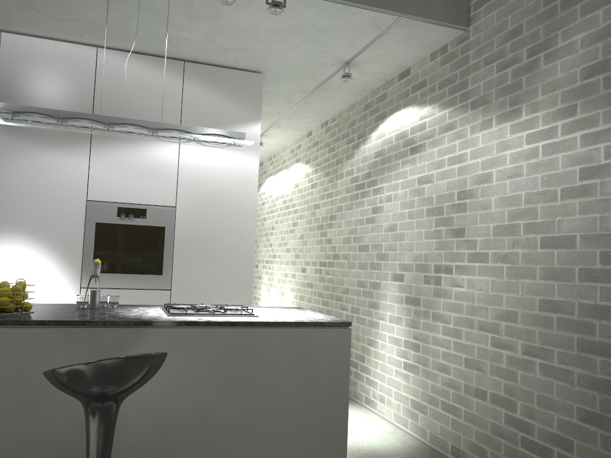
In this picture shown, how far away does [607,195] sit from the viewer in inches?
104

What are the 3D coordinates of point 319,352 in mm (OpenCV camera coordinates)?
(75, 666, 2904)

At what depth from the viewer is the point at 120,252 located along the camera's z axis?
14.4 ft

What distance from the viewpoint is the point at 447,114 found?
13.1 ft

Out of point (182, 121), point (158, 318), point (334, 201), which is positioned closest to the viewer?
point (158, 318)

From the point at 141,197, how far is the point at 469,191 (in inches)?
102

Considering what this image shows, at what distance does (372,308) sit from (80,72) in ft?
10.5

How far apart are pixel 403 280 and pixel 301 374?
1817 mm

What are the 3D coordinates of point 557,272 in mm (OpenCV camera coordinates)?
(1359, 235, 2911)

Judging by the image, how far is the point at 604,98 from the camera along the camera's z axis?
2.69 m

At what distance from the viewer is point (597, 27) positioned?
276cm

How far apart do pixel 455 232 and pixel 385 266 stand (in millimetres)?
1058

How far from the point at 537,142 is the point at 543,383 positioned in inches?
53.4

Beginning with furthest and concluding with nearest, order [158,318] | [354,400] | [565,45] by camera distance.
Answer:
[354,400] → [565,45] → [158,318]

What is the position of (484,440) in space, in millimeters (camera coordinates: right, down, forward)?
(1124, 1328, 3380)

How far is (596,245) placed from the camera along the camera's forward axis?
268 centimetres

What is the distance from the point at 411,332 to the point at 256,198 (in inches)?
69.3

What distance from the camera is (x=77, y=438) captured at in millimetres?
2494

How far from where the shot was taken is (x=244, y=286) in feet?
15.5

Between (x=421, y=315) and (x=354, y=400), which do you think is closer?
(x=421, y=315)

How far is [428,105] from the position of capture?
4.25 meters

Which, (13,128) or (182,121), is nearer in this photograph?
(13,128)

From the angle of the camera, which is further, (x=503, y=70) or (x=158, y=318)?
(x=503, y=70)
